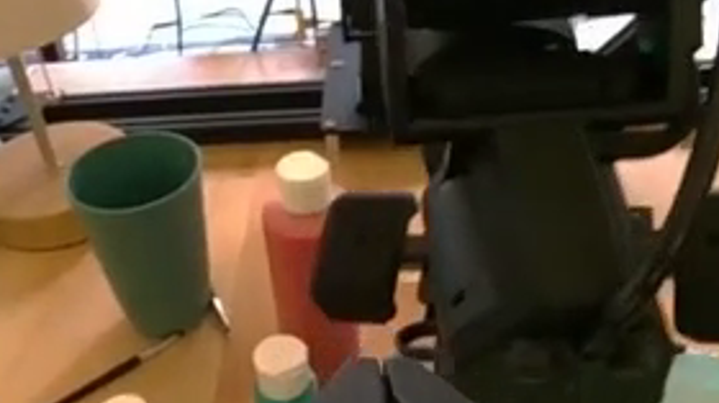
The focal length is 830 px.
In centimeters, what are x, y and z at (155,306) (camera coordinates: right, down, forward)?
(-13.5, 6.9, 53.6)

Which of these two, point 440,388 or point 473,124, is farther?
point 473,124

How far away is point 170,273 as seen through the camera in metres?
0.520

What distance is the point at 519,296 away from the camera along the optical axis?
196mm

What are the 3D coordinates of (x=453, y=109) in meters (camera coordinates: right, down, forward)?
(0.024, -0.024, 0.221)

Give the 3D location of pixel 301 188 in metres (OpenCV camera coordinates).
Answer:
(-0.030, -0.006, 0.424)

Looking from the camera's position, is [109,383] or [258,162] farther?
[258,162]

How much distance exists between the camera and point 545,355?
0.207 meters

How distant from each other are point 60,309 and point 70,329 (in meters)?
0.025

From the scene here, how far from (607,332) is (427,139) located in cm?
6.8

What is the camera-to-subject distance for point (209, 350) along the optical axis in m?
0.551

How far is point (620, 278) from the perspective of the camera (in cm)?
19.7

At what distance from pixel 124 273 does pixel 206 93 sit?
0.311m

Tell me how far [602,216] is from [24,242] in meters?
0.546

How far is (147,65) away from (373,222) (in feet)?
1.834

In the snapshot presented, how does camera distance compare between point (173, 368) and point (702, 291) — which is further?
point (173, 368)

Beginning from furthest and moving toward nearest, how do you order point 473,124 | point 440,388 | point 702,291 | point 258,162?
1. point 258,162
2. point 702,291
3. point 473,124
4. point 440,388

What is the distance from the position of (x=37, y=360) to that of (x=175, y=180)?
0.519ft

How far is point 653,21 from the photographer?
22.4cm

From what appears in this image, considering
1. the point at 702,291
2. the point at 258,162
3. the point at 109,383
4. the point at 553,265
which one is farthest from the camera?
the point at 258,162

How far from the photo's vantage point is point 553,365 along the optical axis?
20.8 cm

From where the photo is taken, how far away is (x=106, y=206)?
534mm

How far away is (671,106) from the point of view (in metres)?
0.227
